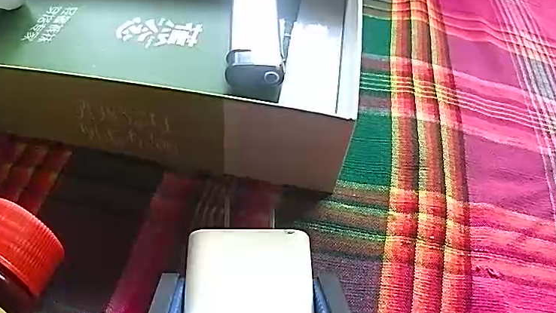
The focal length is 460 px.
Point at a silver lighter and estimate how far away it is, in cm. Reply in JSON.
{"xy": [256, 36], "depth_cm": 18.6}
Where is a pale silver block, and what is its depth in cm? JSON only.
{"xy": [251, 308], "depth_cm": 10.9}
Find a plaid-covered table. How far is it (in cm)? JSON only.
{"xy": [548, 157], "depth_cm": 16.7}
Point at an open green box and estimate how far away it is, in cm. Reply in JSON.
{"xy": [96, 127], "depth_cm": 15.1}
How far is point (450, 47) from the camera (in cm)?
21.2
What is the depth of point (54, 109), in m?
0.15
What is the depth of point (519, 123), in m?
0.18
